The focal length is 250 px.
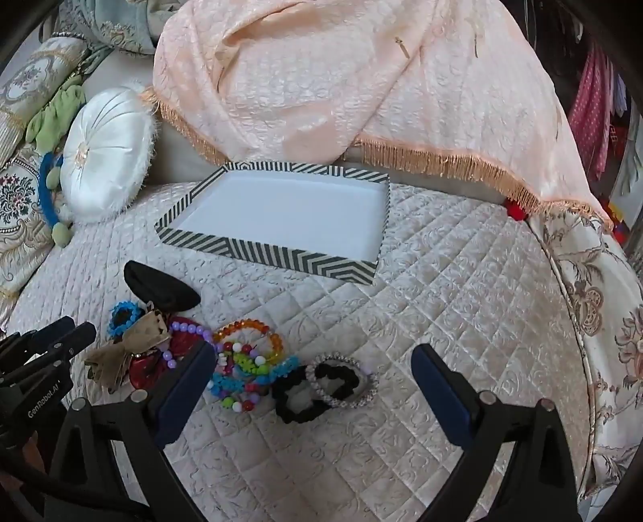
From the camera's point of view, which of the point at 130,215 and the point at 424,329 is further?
the point at 130,215

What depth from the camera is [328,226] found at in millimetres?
346

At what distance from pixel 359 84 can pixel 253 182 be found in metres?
0.273

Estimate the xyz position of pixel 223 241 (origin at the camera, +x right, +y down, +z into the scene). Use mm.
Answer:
(-109, -42, 291)

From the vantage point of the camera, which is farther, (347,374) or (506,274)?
(506,274)

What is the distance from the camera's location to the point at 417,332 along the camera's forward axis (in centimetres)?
23.0

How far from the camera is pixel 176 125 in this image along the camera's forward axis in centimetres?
44.4

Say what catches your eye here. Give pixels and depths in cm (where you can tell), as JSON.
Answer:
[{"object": "shallow black-and-white striped box", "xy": [261, 253], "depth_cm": 28.6}, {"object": "brown ribbon bow clip", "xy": [117, 357], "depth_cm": 18.6}, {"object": "black scrunchie", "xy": [297, 398], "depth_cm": 19.3}, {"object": "sparkly hair tie", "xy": [346, 386]}]

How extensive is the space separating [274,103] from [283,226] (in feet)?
0.849

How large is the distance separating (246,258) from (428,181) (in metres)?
0.375

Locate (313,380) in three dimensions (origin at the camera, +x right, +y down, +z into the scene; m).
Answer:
(0.002, 0.084, 0.182)

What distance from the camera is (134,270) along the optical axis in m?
0.243

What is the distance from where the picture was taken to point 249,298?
27.3cm

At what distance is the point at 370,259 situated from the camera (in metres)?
0.296

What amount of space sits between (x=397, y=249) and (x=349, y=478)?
0.896 ft

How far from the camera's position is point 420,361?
0.093 meters

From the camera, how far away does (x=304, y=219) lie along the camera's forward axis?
360mm

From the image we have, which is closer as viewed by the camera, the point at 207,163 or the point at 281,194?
the point at 281,194
